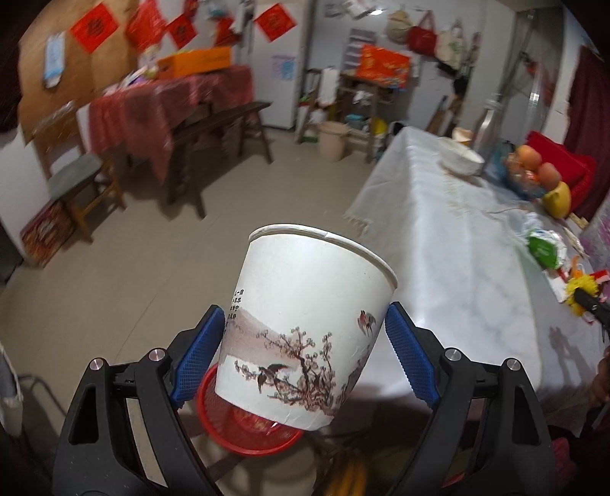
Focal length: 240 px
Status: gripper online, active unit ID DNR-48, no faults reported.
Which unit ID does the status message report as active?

The active unit ID is DNR-48.

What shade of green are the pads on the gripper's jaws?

They're blue, not green.

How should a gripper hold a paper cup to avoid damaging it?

Grip it gently on both sides so that its thin wall isn't crushed.

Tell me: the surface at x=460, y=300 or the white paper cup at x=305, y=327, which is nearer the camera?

the white paper cup at x=305, y=327

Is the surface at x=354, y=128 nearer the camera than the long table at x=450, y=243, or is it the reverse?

the long table at x=450, y=243

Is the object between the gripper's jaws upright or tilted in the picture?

It is tilted to one side.

